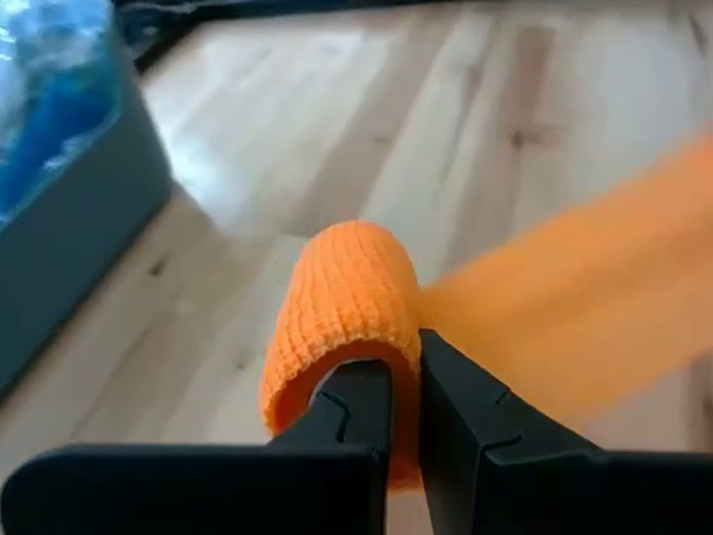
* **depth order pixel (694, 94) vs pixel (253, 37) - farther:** Pixel (253, 37).
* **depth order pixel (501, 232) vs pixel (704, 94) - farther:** Pixel (704, 94).
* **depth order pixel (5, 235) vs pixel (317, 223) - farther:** Pixel (317, 223).
